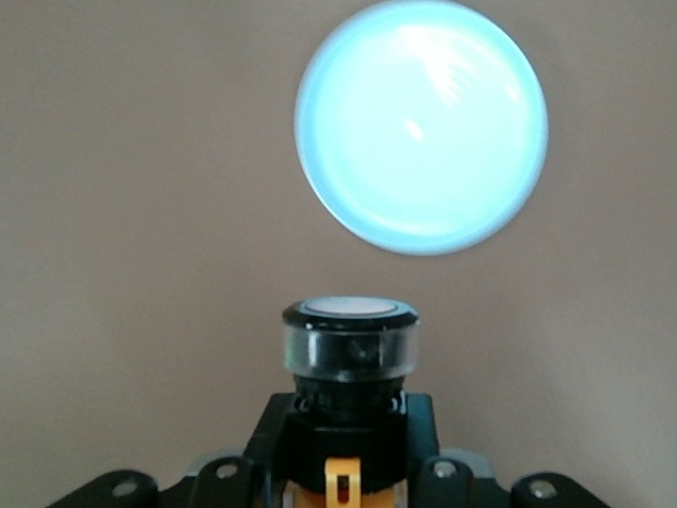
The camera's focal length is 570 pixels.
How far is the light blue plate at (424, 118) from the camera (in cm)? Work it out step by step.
Real size ≈ 18.8 cm
Edge pixels: (296, 126), (546, 126)
Size in the image = 546 - 296 = 250 px
Distance = focal length * real size / size in the image = 570 * 18.8 / 250 = 42.9 cm
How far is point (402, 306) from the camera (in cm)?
16.1
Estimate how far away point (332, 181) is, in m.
0.445
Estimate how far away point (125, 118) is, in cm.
46.1
